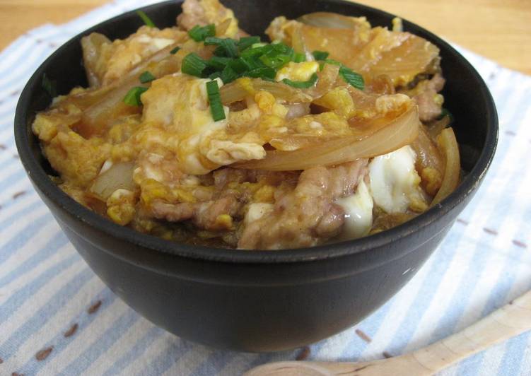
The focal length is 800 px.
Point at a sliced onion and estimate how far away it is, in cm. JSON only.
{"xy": [343, 147], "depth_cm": 23.0}
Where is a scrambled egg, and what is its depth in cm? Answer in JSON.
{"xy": [190, 127], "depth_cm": 23.7}
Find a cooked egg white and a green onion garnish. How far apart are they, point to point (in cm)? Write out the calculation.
Cooked egg white: at (395, 180), depth: about 23.7 cm
Green onion garnish: at (215, 101), depth: about 23.8 cm
Difference across the image: about 5.8 cm
Depth difference = 23.8 - 23.7 = 0.1 cm
Distance = sqrt(difference across the image^2 + depth difference^2) = sqrt(5.8^2 + 0.1^2) = 5.8 cm
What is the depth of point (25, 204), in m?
0.33
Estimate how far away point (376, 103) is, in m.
0.24
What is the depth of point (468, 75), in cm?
27.6
